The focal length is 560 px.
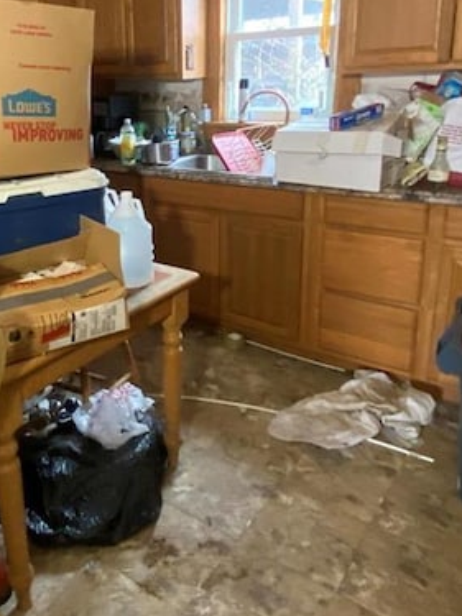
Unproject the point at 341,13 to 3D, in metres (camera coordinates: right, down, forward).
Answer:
(0.46, -1.27, 2.36)

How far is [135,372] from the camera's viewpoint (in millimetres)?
2318

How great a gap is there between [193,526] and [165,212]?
156cm

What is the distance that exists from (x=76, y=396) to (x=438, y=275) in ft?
4.82

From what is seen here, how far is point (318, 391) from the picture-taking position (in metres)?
2.53

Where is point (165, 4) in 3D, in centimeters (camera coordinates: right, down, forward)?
(-34, -158, 268)

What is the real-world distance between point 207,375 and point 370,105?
1.36 metres

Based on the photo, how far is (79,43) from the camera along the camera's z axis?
1302 millimetres

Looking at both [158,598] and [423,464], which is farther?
[423,464]

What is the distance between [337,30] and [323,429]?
1.71m

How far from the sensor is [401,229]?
2317mm

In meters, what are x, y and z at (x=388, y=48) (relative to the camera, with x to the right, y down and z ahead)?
(0.63, -1.08, 2.32)

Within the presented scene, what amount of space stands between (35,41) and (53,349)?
0.73m

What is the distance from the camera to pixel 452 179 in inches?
93.3

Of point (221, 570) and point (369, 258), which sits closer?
point (221, 570)

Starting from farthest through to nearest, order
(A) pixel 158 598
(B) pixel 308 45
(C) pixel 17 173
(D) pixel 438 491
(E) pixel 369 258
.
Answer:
1. (B) pixel 308 45
2. (E) pixel 369 258
3. (D) pixel 438 491
4. (A) pixel 158 598
5. (C) pixel 17 173

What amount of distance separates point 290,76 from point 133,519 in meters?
2.33

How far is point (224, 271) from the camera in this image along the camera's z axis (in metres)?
2.78

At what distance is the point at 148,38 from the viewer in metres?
2.80

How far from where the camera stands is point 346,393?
96.8 inches

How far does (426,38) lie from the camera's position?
2249 mm

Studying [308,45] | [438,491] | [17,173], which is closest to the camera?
[17,173]

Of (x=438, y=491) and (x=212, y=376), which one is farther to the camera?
(x=212, y=376)
